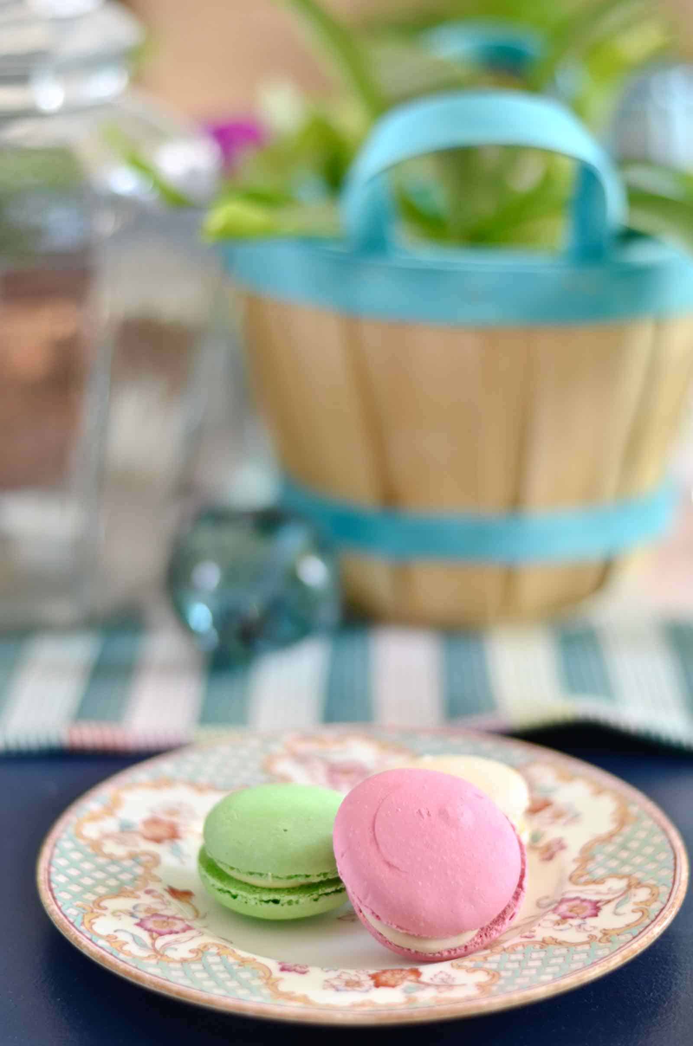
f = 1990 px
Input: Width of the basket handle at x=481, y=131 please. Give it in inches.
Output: 3.2
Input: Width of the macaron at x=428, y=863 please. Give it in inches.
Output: 1.9
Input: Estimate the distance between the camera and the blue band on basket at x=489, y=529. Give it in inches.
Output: 27.7
